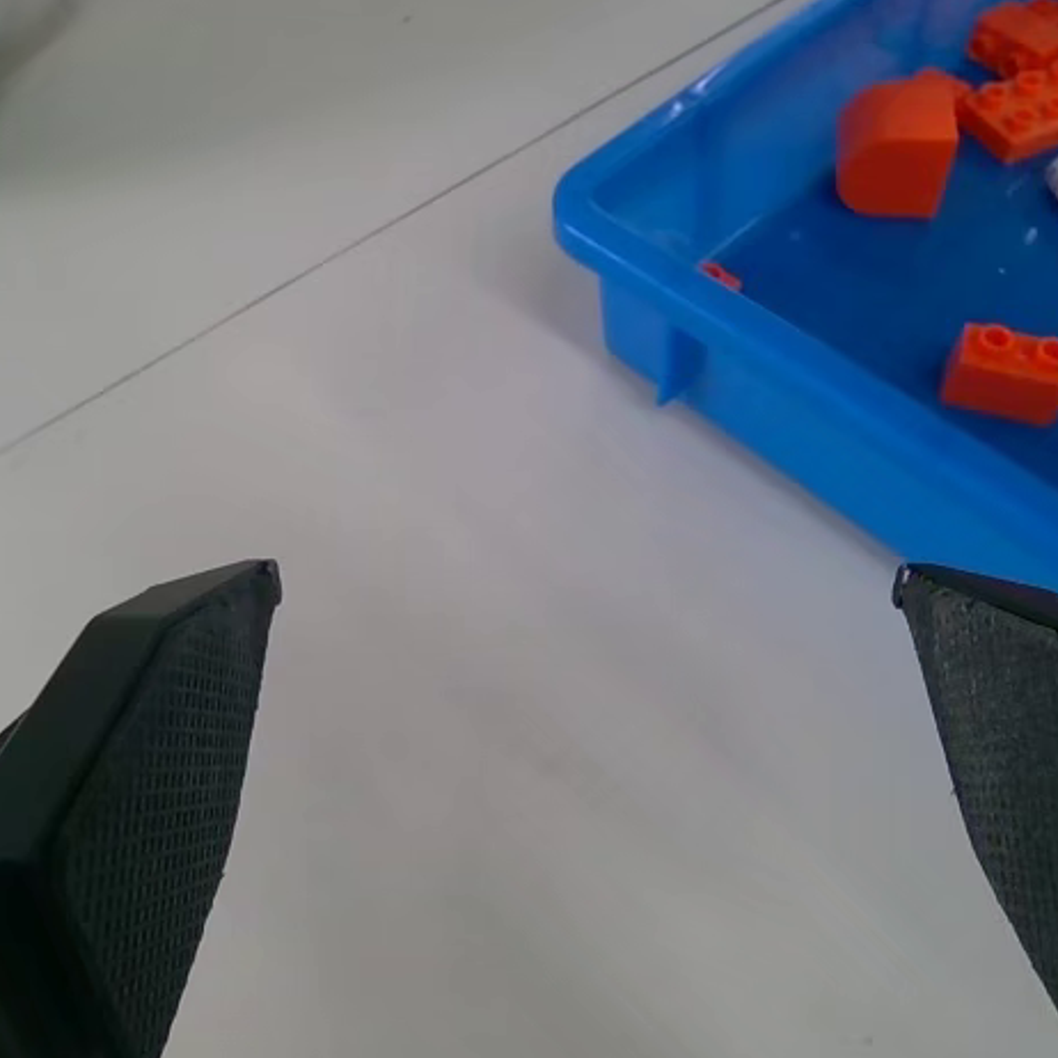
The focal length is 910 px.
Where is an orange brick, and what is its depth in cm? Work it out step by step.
Pixel: (1001, 372)
Endpoints: (1003, 415), (1021, 335)
Apparent span = sqrt((1021 - 1003)^2 + (415 - 335)^2) = 82 px
True span: about 2.2 cm
Distance from the camera = focal length * true span / apparent span = 910 * 2.2 / 82 = 24.4 cm
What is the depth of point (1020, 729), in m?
0.078
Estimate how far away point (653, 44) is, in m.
0.356
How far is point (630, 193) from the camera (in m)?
0.246
